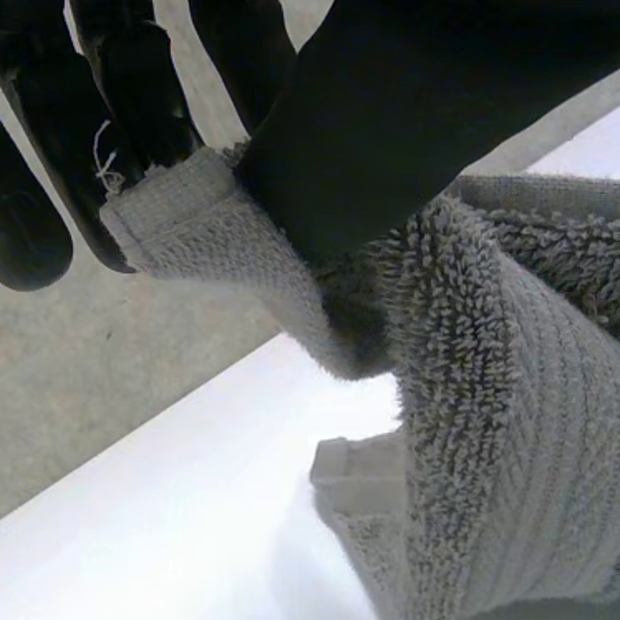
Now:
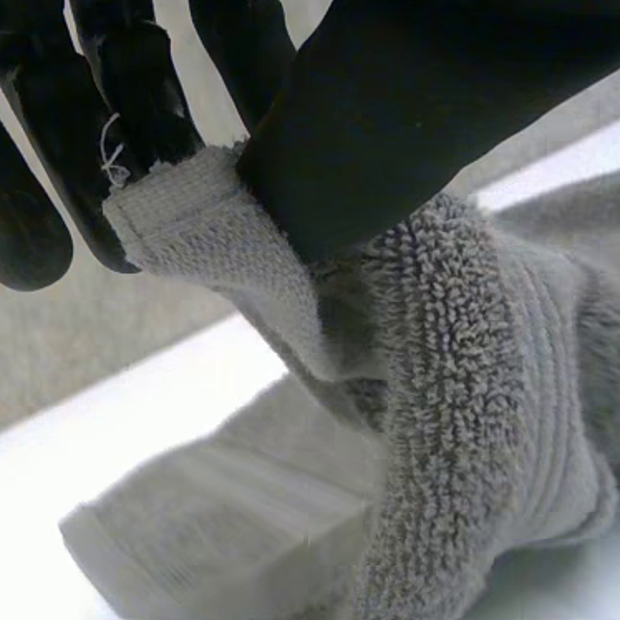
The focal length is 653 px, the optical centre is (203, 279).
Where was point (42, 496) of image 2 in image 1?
[76, 570]
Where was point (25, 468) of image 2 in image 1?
[57, 539]
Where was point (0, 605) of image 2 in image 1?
out of view
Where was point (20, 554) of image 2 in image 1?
out of view
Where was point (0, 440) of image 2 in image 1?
[29, 509]
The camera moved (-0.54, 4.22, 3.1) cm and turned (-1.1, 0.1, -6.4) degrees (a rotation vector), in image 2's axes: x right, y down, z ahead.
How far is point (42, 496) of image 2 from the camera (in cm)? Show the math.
In image 1: (76, 570)
Lens distortion: small
Without the rotation = (76, 570) rotated by (1.1, -0.1, 6.4) degrees = (45, 539)
Disparity in y = 539 - 496 = 43 px
Pixels from centre = 539 - 279 = 260 px
Depth = (focal length * move down - pixels from centre * move ahead) / disparity = (653 * 4.22 - 260 * 3.1) / 43 = (2755.66 - 806) / 43 = 1949.66 / 43 = 45.3 cm
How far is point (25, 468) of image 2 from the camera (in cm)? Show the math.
In image 1: (57, 539)
Lens distortion: small
Without the rotation = (57, 539) rotated by (1.1, -0.1, 6.4) degrees = (30, 507)
Disparity in y = 507 - 468 = 39 px
Pixels from centre = 507 - 279 = 228 px
Depth = (focal length * move down - pixels from centre * move ahead) / disparity = (653 * 4.22 - 228 * 3.1) / 39 = (2755.66 - 706.8) / 39 = 2048.86 / 39 = 52.5 cm
